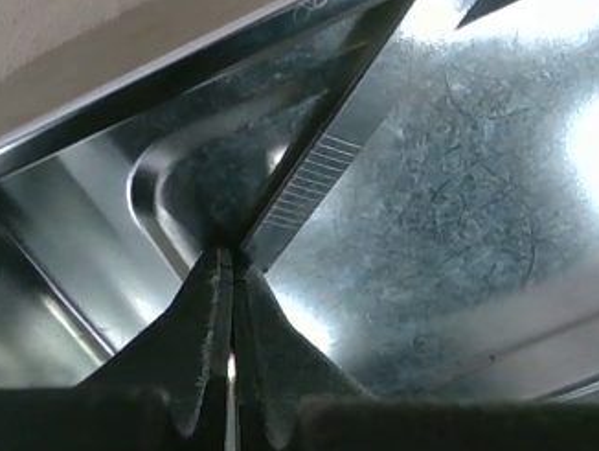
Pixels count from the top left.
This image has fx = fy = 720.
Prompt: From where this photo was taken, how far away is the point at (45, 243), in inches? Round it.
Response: Depth: 5 in.

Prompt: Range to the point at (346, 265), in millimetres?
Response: Around 157 mm.

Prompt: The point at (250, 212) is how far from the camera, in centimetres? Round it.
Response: It's about 14 cm away.

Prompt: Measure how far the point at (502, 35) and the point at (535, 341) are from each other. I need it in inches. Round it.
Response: That's roughly 3 in.

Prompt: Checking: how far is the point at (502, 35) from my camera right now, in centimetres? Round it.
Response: 13 cm or so.

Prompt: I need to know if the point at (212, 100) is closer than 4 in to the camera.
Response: no

